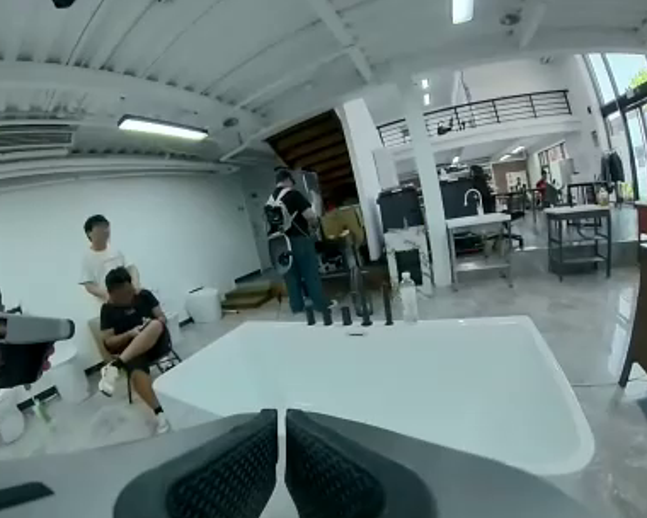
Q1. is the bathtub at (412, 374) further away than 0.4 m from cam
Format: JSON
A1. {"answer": true}

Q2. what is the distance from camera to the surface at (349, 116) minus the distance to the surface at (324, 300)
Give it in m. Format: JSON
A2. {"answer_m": 0.50}

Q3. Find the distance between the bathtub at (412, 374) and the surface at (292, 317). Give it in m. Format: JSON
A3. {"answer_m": 2.37}

